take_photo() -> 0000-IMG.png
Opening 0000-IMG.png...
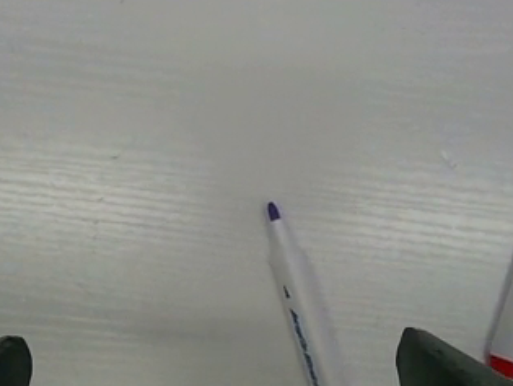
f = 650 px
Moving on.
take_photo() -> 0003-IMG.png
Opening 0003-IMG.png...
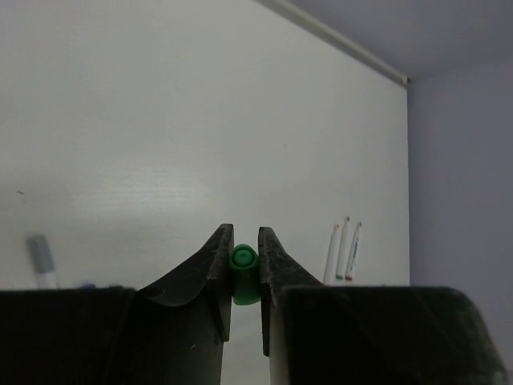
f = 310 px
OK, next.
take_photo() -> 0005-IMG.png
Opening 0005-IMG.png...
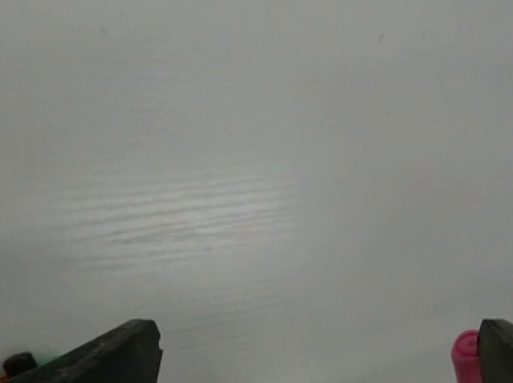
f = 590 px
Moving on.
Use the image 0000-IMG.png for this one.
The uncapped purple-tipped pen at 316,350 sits 233 millimeters from the camera.
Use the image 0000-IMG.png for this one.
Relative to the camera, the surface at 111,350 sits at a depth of 236 millimeters.
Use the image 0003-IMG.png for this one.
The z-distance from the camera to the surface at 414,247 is 795 millimeters.
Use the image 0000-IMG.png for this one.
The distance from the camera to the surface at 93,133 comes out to 244 millimeters.
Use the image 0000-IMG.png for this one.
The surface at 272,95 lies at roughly 247 millimeters from the camera.
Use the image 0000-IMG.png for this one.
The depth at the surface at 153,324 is 237 millimeters.
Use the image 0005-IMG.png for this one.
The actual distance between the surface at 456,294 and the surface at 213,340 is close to 191 millimeters.
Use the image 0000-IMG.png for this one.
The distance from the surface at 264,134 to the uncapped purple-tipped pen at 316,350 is 83 millimeters.
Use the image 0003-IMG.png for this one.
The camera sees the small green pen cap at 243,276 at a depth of 118 millimeters.
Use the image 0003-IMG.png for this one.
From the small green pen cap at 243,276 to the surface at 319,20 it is 530 millimeters.
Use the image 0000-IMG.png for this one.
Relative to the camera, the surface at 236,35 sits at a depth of 249 millimeters.
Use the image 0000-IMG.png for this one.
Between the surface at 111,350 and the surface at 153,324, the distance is 19 millimeters.
